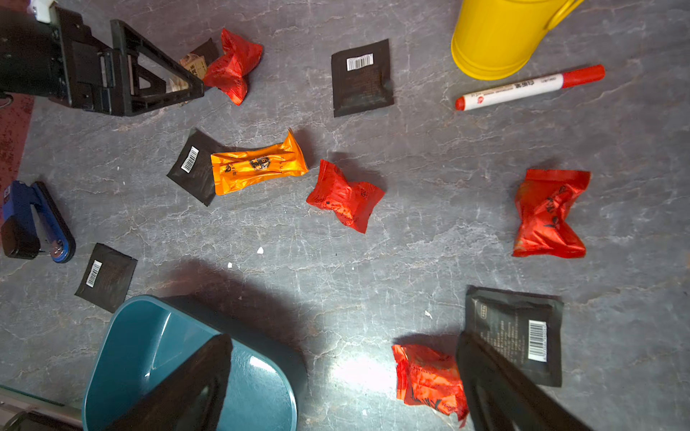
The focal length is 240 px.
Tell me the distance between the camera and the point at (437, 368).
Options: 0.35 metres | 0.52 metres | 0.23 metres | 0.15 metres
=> 0.23 metres
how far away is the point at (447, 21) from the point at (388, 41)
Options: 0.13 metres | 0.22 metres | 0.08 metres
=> 0.08 metres
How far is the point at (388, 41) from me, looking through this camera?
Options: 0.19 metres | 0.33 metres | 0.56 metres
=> 0.33 metres
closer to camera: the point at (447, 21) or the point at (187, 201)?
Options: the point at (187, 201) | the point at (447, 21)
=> the point at (447, 21)
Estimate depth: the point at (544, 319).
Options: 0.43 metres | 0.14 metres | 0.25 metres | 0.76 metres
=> 0.25 metres
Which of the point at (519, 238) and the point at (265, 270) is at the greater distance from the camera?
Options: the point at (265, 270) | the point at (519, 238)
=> the point at (265, 270)
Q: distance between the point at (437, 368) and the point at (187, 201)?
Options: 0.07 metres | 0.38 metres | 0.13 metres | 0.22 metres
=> 0.38 metres
